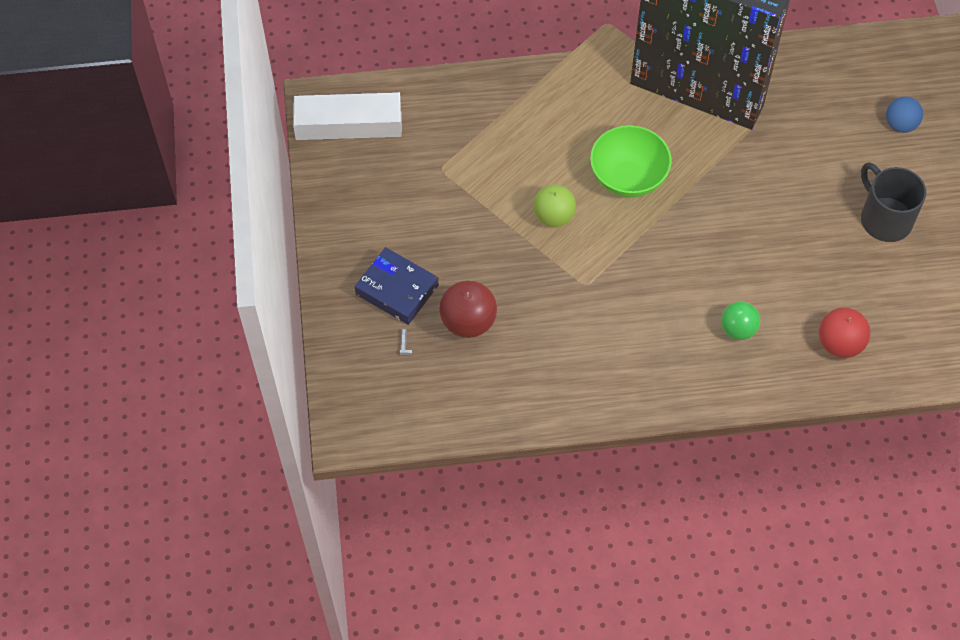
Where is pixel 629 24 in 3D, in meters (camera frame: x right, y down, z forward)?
(0.352, -0.696, 3.885)

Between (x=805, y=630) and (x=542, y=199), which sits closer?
(x=542, y=199)

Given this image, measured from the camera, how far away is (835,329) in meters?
2.363

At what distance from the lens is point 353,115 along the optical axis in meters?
2.567

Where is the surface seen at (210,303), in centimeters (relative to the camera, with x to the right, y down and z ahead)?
(-57.8, -3.5, 353.7)

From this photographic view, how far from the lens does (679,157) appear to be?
8.458ft

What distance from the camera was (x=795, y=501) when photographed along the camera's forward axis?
331.5 cm

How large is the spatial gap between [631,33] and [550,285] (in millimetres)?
1553

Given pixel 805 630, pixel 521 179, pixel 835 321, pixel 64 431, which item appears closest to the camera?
pixel 835 321

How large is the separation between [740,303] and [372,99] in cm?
66.1

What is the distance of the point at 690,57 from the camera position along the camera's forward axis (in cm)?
251.9

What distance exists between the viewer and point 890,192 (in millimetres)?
2522

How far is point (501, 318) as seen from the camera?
8.023ft

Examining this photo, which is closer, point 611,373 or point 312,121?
point 611,373

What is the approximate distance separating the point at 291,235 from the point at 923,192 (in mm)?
1008

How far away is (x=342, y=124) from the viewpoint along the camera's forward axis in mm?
2563

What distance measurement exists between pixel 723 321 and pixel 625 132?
357 millimetres
